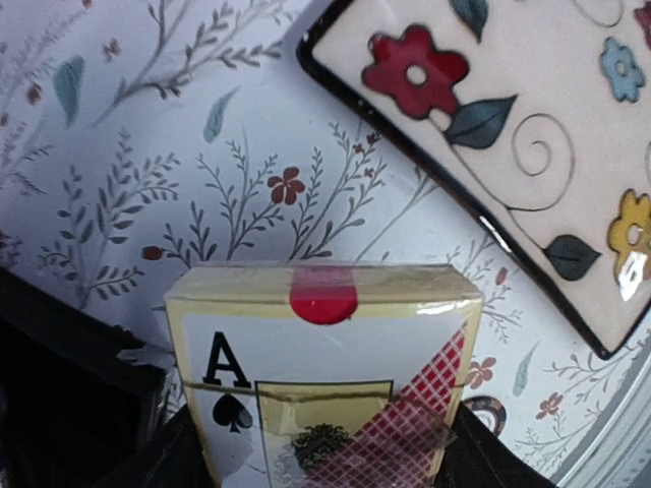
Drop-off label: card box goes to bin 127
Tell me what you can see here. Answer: A playing card box showing an ace of spades is at the bottom of the view, over a white surface printed with sprigs and flowers, with a dark-edged, cream flowered piece at the upper right and a black object at the left.
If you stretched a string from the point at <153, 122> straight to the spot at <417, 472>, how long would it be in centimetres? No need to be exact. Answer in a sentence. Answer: The direct distance between the point at <153, 122> and the spot at <417, 472> works out to 15 cm.
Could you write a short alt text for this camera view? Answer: A boxed deck of playing cards above a floral surface, next to a cream item with painted flowers.
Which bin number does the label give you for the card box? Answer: Bin 127
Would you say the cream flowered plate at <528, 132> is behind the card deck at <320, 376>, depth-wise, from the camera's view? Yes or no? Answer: Yes.
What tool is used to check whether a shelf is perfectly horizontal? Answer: A spirit level
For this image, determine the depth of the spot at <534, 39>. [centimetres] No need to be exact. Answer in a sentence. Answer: The spot at <534, 39> appears at a camera distance of 11 cm.
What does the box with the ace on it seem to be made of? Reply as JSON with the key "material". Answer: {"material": "cardboard with a clear plastic wrap"}
